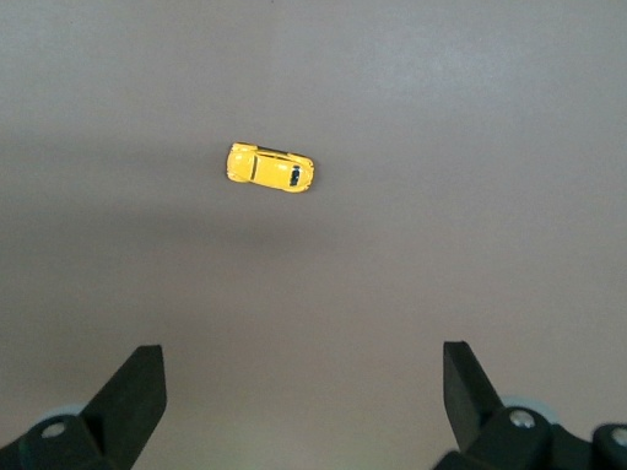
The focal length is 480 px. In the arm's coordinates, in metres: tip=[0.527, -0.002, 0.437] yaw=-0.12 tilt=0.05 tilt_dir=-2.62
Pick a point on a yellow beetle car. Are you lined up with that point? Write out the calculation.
Yellow beetle car: at (269, 167)
Spot straight below the gripper: (338, 174)
Gap right in the image ~ -0.080 m
Gap up in the image ~ 0.014 m
Image right, in the arm's axes = (cos(yaw), sin(yaw)) = (cos(-0.12), sin(-0.12)) = (0.993, -0.120)
Image up, in the arm's axes = (-sin(yaw), cos(yaw)) = (0.120, 0.993)
Move = gap right * image right + gap up * image up = -0.080 * (0.993, -0.120) + 0.014 * (0.120, 0.993) = (-0.078, 0.024) m
Target = tip + move = (0.527, -0.002) + (-0.078, 0.024) = (0.449, 0.022) m
Distance to move = sqrt((-0.078)**2 + 0.024**2) = 0.082 m
Lined up (within 0.02 m)? 0.082 >= 0.02, so no
